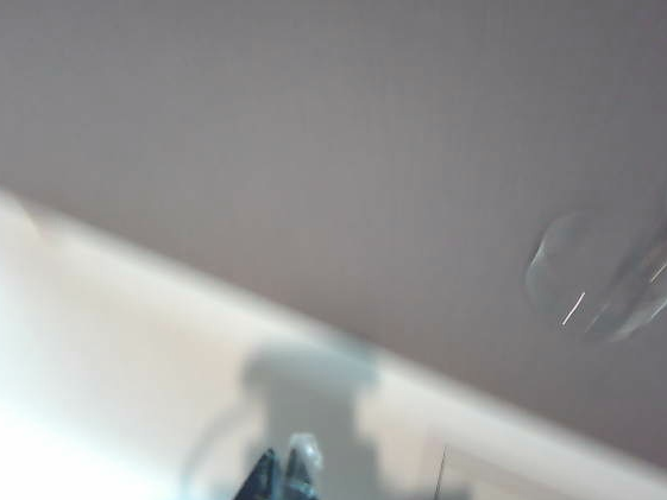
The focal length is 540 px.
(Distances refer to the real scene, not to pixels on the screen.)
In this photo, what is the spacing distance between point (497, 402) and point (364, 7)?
30.0cm

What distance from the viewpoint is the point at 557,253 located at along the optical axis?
0.771 ft

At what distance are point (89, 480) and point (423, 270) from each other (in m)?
0.24

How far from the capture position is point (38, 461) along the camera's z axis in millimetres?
326

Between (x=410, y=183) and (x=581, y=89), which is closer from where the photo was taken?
(x=581, y=89)

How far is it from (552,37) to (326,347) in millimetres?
280

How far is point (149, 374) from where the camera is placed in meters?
0.36

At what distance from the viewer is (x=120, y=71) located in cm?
22.7

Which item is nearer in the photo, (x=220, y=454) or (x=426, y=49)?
(x=426, y=49)

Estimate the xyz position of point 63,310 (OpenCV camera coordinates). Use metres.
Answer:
(-0.183, 0.041, 0.370)

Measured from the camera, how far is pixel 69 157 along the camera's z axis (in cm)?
29.8

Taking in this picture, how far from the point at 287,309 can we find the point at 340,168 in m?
0.16

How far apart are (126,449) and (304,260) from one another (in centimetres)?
16.6

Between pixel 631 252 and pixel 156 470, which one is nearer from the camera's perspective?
pixel 631 252

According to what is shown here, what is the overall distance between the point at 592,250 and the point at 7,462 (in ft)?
1.12

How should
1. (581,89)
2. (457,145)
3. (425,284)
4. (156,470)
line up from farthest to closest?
1. (156,470)
2. (425,284)
3. (457,145)
4. (581,89)

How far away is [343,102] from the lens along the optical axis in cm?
20.4

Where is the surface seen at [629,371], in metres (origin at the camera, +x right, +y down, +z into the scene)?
(0.159, 0.065, 0.292)

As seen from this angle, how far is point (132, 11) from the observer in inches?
7.82

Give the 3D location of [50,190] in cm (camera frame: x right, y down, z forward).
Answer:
(-17.7, -3.7, 34.0)

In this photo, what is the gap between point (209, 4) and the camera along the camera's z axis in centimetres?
18.6

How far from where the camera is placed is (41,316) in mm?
365

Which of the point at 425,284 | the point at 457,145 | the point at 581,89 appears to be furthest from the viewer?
the point at 425,284
